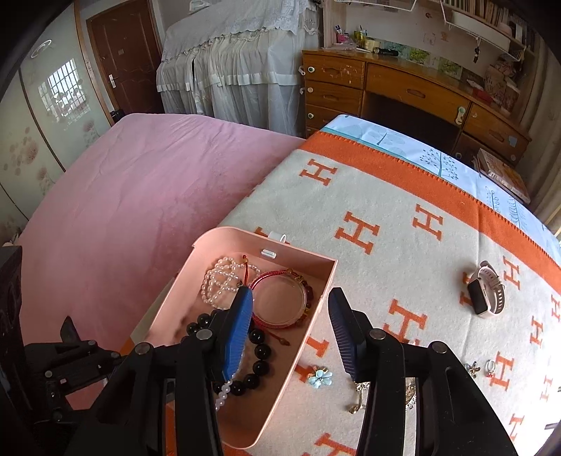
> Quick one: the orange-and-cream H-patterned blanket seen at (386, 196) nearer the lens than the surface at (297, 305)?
nope
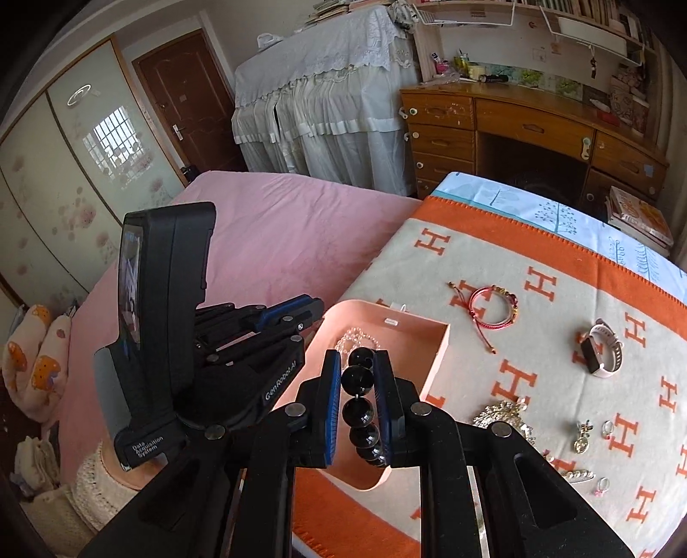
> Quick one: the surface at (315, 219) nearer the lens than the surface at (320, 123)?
yep
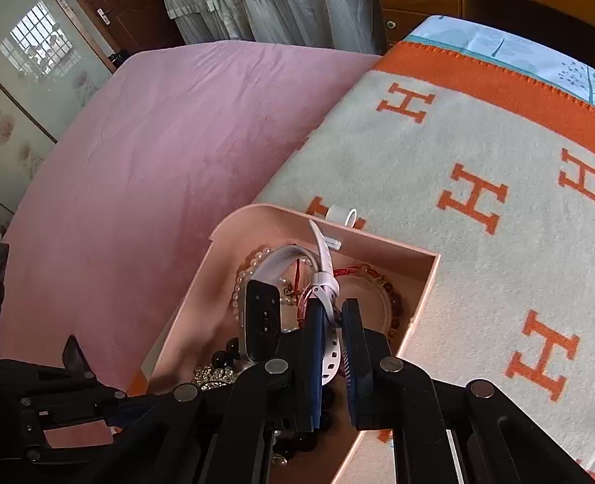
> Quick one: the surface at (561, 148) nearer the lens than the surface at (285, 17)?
yep
